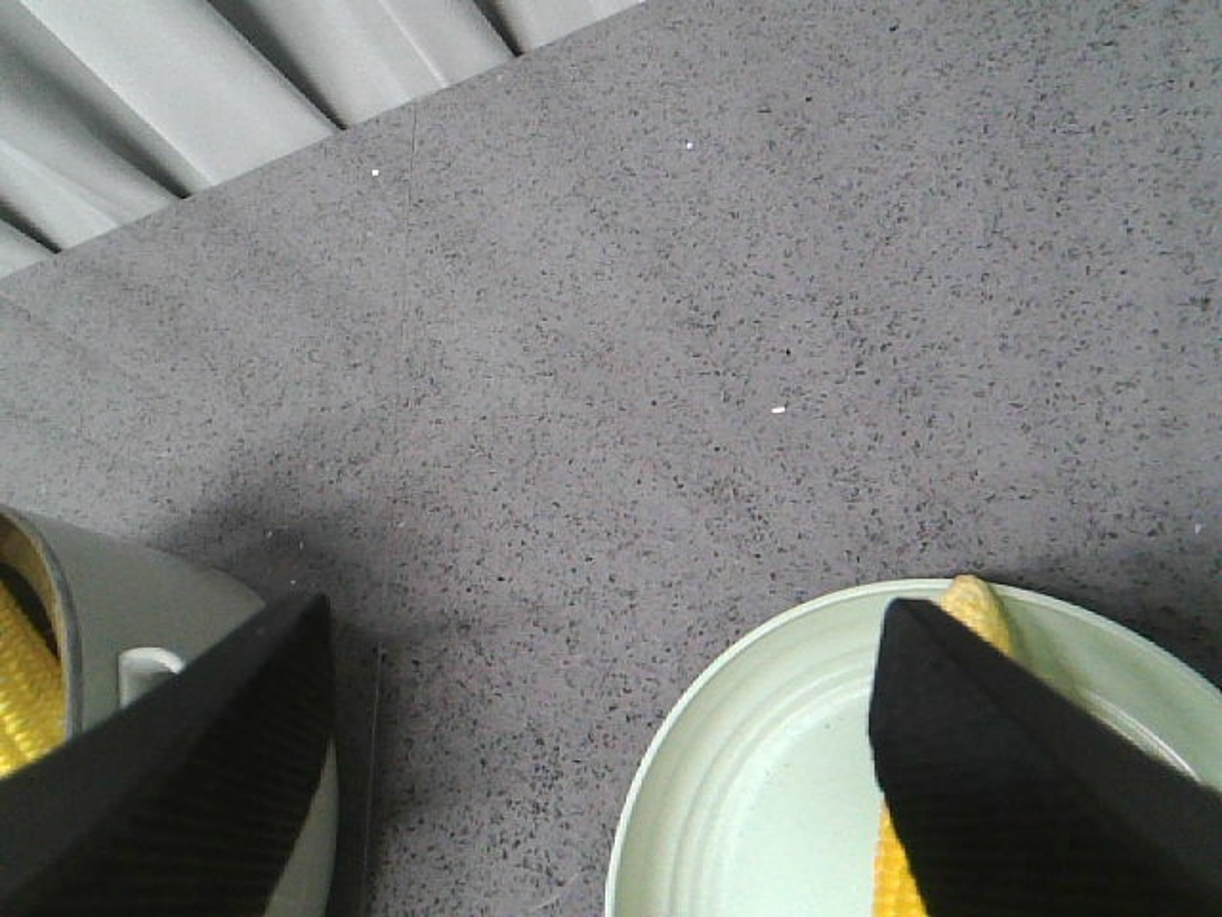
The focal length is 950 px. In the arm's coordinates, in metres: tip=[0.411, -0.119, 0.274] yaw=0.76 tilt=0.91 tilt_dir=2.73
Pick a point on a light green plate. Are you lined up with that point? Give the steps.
Light green plate: pixel (749, 820)
Going straight down, the gripper lands at: (906, 801)
Offset right in the picture: about -0.048 m
Offset up in the picture: about -0.005 m
Picture right, in the arm's axes = (cos(yaw), sin(yaw)) = (cos(0.76), sin(0.76)) = (0.725, 0.689)
Picture up, in the arm's axes = (-sin(yaw), cos(yaw)) = (-0.689, 0.725)
Move = offset right * picture right + offset up * picture up = -0.048 * (0.725, 0.689) + (-0.005) * (-0.689, 0.725) = (-0.031, -0.037) m
New position = tip + move = (0.411, -0.119) + (-0.031, -0.037) = (0.380, -0.156) m
Length of the move = sqrt((-0.031)^2 + (-0.037)^2) = 0.048 m
Lined up (within 0.02 m)? 0.048 >= 0.02, so no
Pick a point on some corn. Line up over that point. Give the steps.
Corn: pixel (969, 600)
Going straight down, the gripper lands at: (906, 801)
Offset right in the picture: about 0.029 m
Offset up in the picture: about 0.050 m
Picture right, in the arm's axes = (cos(yaw), sin(yaw)) = (cos(0.76), sin(0.76)) = (0.725, 0.689)
Picture up, in the arm's axes = (-sin(yaw), cos(yaw)) = (-0.689, 0.725)
Move = offset right * picture right + offset up * picture up = 0.029 * (0.725, 0.689) + 0.050 * (-0.689, 0.725) = (-0.013, 0.056) m
New position = tip + move = (0.411, -0.119) + (-0.013, 0.056) = (0.398, -0.063) m
Length of the move = sqrt((-0.013)^2 + 0.056^2) = 0.057 m
Lined up before moving (within 0.02 m)? 0.057 >= 0.02, so no
